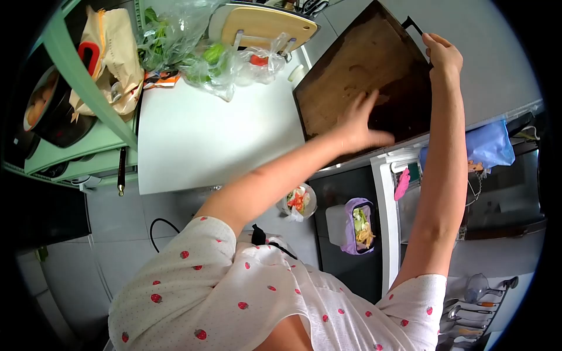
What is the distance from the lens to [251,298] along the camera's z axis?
149 mm

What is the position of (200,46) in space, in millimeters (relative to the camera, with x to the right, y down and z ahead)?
(-225, -369, 389)

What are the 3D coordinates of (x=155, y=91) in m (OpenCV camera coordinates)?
(-0.369, -0.249, 0.411)

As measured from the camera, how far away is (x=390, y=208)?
2.351 ft

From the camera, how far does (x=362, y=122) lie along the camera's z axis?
0.880 feet

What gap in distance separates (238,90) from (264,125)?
148mm

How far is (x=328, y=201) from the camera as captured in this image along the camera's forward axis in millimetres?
1235

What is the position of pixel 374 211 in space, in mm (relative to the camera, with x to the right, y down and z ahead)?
(480, 189, 789)

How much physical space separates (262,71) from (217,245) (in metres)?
0.485

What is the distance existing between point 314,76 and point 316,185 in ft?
3.092

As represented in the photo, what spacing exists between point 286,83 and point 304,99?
0.389 ft

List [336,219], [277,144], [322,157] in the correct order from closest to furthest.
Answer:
[322,157], [277,144], [336,219]

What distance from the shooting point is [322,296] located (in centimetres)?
18.4

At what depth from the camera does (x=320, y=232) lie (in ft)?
4.305

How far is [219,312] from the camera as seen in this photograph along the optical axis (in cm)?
11.7

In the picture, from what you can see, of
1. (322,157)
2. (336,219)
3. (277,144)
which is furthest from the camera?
(336,219)

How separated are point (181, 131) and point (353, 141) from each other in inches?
16.82

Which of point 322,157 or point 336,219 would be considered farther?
point 336,219

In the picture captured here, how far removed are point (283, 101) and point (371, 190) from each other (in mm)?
585

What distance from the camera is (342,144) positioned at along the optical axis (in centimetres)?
26.4

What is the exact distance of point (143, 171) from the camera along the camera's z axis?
15.07 inches
